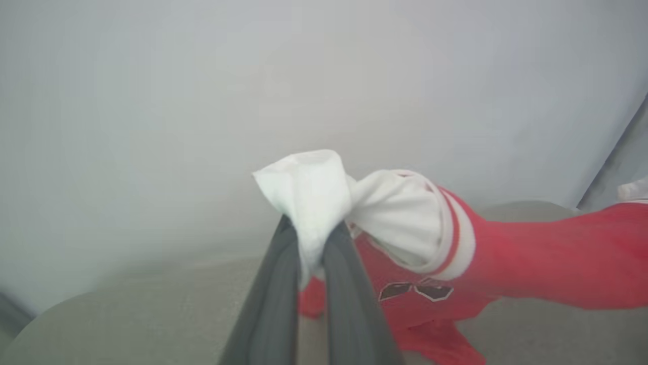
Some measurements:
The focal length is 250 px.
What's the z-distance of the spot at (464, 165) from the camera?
63.2 cm
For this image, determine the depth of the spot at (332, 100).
48.2 cm
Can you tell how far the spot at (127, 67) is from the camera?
38.5 cm
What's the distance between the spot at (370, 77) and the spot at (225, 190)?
37.5 cm
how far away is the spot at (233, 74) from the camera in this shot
42.5 cm
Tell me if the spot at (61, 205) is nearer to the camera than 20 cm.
no
